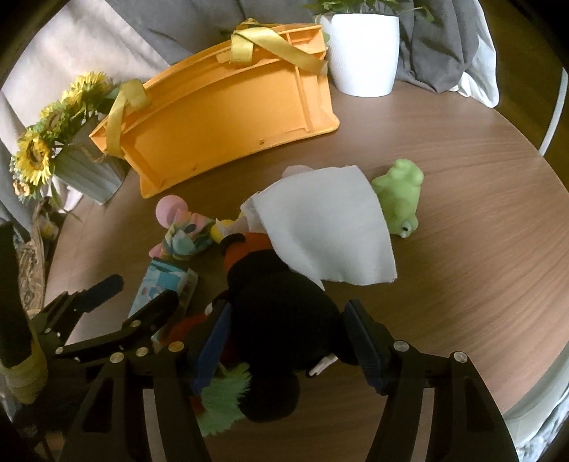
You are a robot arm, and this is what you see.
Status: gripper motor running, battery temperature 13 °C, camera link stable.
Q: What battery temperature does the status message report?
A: The status message reports a battery temperature of 13 °C.
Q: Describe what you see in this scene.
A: A round wooden-looking table holds a pile of soft toys and a pale piece of cloth, with black gripper parts reaching in from the lower edge. Behind the pile are a plastic bin tied with ribbon and some potted plants or flowers. Grey and white fabric is visible beyond the table.
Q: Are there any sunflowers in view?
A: Yes, there are sunflowers on the left side of the photo.
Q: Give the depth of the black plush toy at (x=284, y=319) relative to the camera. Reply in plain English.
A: It's 0.103 m away.
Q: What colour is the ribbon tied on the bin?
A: Gold
